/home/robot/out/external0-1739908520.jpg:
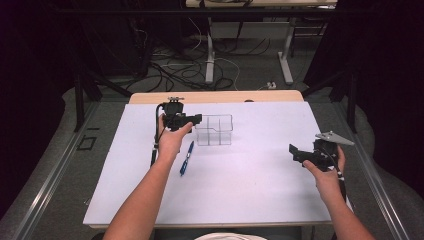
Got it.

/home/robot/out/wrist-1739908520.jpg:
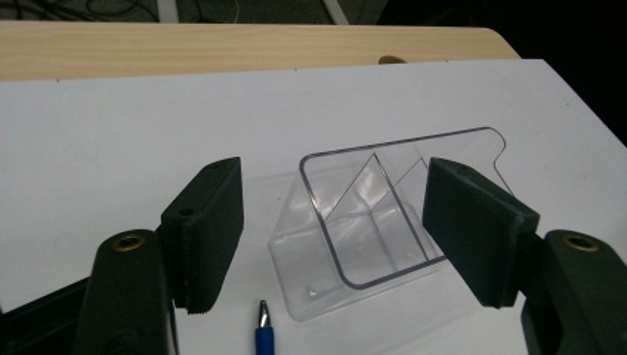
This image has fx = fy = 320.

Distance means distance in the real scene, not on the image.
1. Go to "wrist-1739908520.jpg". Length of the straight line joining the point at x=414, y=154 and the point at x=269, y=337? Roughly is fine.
13 centimetres
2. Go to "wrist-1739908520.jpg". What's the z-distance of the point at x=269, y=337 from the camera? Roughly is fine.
19 centimetres
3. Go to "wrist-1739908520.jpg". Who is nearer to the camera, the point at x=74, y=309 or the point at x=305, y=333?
the point at x=74, y=309
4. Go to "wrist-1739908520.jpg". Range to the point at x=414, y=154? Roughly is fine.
18 centimetres
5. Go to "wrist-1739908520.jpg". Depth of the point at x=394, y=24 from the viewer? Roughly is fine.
131 centimetres
